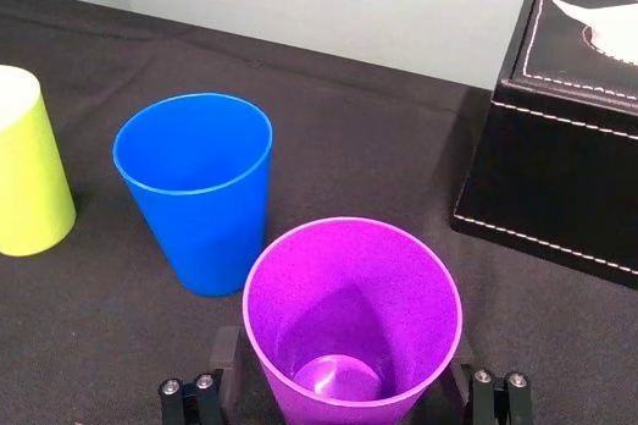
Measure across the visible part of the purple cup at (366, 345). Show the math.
True size ≈ 6.6 cm
Endpoints: (312, 223), (399, 419)
Apparent size = sqrt((399 - 312)^2 + (419 - 223)^2) = 214 px
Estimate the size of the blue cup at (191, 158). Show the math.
True size ≈ 8.7 cm
Endpoints: (180, 279), (197, 94)
Apparent size = sqrt((197 - 180)^2 + (279 - 94)^2) = 186 px
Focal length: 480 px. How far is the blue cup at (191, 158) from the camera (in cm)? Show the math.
Distance = focal length * true size / apparent size = 480 * 8.7 / 186 = 22.5 cm
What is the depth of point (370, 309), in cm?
18.0
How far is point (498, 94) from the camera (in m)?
0.204
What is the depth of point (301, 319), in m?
0.182
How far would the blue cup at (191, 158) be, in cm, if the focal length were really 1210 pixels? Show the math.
Distance = focal length * true size / apparent size = 1210 * 8.7 / 186 = 56.6 cm
